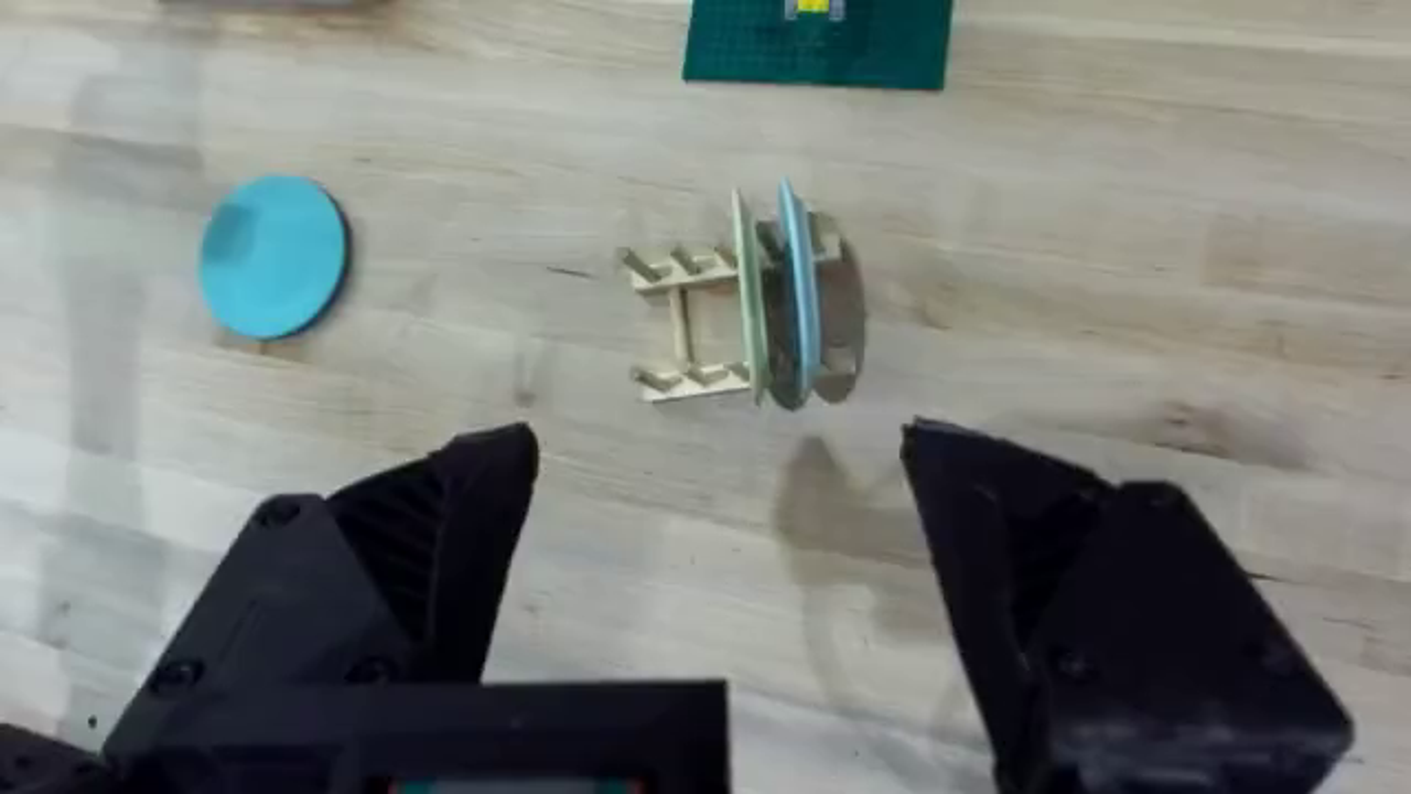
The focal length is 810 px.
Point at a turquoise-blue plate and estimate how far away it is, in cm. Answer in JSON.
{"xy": [274, 256], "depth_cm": 55.8}
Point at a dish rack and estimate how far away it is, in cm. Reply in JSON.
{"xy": [688, 327], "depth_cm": 49.2}
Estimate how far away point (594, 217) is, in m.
0.52
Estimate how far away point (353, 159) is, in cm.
55.7
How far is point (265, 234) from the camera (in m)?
0.56
